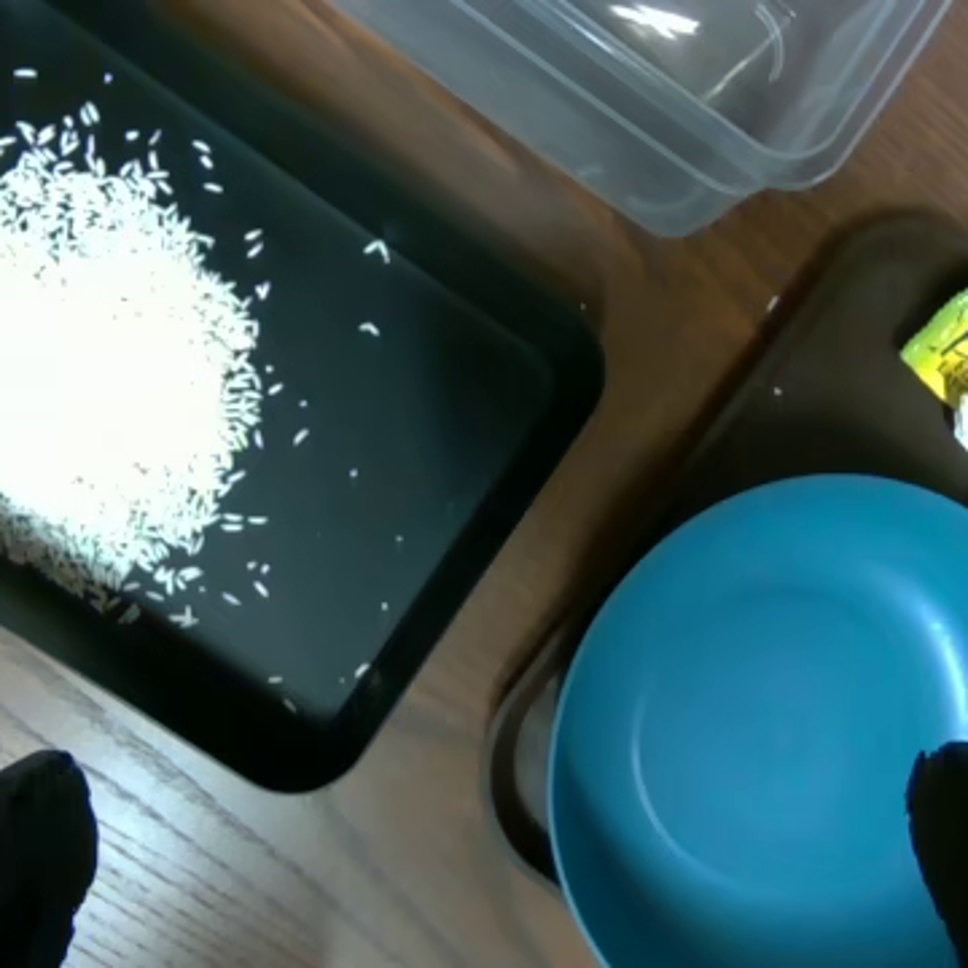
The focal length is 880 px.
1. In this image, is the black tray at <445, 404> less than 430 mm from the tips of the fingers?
yes
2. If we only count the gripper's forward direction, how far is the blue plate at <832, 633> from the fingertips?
210 mm
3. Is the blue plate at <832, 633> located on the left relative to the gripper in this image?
no
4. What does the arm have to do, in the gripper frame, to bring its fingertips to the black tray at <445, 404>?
left by 19 mm; down by 44 mm; forward by 234 mm
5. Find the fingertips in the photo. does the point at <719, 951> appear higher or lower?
lower
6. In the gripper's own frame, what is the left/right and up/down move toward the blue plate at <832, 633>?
right by 132 mm; down by 129 mm
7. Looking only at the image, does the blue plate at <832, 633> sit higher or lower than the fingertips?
higher
